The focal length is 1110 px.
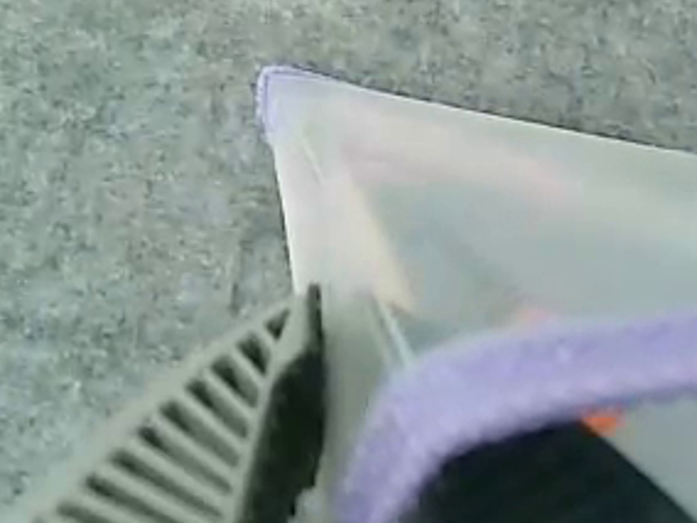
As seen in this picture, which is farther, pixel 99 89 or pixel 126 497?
pixel 99 89

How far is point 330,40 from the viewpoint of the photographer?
303 mm

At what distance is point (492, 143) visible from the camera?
0.29 meters

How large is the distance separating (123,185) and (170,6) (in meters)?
0.05

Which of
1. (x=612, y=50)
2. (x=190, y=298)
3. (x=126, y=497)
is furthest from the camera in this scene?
(x=612, y=50)

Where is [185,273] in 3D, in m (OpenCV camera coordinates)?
(-0.041, 0.003, 0.281)

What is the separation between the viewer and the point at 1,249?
0.28m

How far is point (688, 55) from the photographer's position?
32.1cm

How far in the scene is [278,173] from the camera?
0.29 metres

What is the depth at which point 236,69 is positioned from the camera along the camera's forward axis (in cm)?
29.7

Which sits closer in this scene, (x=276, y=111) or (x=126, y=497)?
(x=126, y=497)

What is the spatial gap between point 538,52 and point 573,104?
0.059 ft

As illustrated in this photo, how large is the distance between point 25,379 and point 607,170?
0.15 meters

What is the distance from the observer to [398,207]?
27.3 centimetres

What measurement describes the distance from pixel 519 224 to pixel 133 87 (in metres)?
0.11

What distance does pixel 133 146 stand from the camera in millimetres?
287

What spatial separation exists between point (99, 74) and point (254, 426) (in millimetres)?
198

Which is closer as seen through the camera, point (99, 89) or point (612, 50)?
point (99, 89)

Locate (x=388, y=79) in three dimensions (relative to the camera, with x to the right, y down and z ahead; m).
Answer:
(0.011, -0.050, 0.303)

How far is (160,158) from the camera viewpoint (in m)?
0.29

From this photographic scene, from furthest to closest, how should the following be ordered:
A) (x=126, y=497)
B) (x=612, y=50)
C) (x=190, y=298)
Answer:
(x=612, y=50), (x=190, y=298), (x=126, y=497)

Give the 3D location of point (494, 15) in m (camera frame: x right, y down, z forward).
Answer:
(0.042, -0.071, 0.313)
